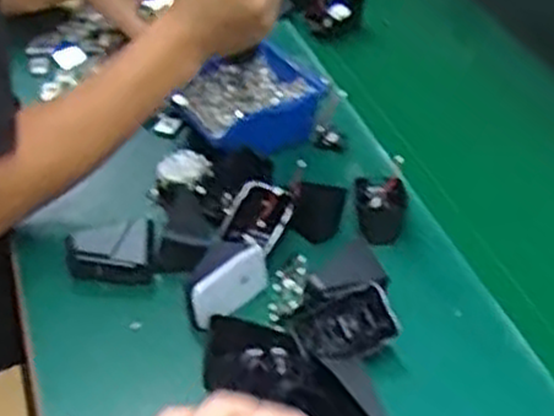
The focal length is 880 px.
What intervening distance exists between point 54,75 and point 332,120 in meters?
0.292

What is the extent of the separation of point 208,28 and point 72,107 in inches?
4.68

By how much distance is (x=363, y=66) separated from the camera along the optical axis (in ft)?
2.983

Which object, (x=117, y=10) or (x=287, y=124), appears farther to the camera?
(x=117, y=10)

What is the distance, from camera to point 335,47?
0.951 metres

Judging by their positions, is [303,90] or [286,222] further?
[303,90]

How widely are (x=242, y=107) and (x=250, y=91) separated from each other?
0.162ft

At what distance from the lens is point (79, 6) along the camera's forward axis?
0.958 meters

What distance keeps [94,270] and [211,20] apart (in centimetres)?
21.5

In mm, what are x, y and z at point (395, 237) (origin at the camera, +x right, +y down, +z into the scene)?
(98, 24, 727)

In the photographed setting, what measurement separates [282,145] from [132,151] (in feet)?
0.444

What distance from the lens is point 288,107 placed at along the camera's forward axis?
0.782m

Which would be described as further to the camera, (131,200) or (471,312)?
(131,200)

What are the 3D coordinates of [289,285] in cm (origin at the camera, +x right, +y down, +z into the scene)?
(1.0, 5.8, 66.3)

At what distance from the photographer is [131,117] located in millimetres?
703

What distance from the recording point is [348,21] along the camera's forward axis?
97.1 cm

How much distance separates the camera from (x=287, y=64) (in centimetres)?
84.2

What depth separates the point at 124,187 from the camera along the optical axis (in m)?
0.727

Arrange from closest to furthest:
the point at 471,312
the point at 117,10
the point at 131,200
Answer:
the point at 471,312
the point at 131,200
the point at 117,10

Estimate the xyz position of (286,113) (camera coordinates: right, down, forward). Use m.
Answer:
(0.008, -0.084, 0.781)

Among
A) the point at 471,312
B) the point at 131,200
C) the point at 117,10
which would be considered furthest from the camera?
the point at 117,10

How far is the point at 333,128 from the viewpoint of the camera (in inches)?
32.28

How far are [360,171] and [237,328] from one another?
0.724 ft
